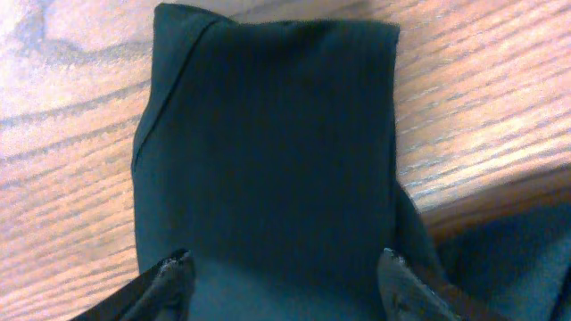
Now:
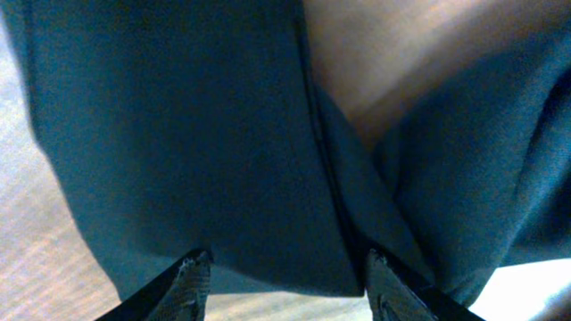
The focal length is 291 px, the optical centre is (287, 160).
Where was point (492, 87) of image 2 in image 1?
[539, 239]
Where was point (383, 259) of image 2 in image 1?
on the gripper
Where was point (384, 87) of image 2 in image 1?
[451, 215]
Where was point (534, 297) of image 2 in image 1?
out of view
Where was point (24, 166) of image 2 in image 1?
[99, 194]
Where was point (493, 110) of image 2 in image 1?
[537, 256]
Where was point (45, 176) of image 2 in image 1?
[117, 209]
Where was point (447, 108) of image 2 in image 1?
[500, 244]
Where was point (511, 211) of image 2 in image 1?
out of view
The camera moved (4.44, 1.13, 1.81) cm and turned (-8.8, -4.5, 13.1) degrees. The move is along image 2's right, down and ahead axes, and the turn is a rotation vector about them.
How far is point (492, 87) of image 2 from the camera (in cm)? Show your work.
Match in image 1: (539, 239)
Lens distortion: small
Corrected for the turn = (539, 239) rotated by (8.8, 4.5, -13.1) degrees = (585, 132)
Disparity in x = 585 - 492 = 93 px
Pixels from centre = 585 - 287 = 298 px
Depth = (focal length * move right - pixels from centre * move ahead) / disparity = (291 * 4.44 - 298 * 1.81) / 93 = (1292.04 - 539.38) / 93 = 752.66 / 93 = 8.1 cm
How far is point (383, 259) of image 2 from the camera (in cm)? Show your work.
Match in image 1: it moves with the camera, so can't triangulate
Depth by eye ~ 8.4 cm
